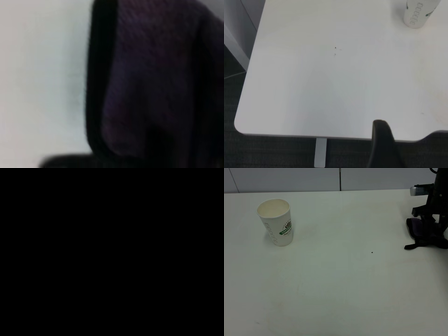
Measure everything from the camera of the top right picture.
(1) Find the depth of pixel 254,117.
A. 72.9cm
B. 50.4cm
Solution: B
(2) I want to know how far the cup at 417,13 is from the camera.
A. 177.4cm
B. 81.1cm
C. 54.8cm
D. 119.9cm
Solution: C
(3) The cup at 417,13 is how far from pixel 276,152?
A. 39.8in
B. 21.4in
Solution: A
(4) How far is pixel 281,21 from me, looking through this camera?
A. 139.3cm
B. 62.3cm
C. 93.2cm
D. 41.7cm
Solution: B
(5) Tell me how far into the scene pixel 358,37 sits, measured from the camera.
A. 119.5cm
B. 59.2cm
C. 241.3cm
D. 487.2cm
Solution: B
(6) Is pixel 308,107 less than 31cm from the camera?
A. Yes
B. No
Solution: B
